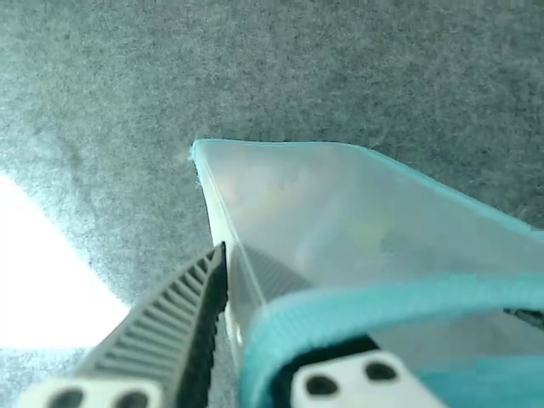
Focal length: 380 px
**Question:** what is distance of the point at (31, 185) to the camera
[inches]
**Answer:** Approximately 12.0 in.

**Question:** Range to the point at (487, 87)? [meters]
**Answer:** About 0.292 m.

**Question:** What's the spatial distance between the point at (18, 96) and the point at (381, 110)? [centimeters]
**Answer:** Around 28.9 cm.

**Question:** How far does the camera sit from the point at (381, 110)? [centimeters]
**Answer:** Looks like 29.5 cm.

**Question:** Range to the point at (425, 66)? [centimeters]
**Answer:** Approximately 29.5 cm.

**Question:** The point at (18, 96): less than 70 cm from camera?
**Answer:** Yes

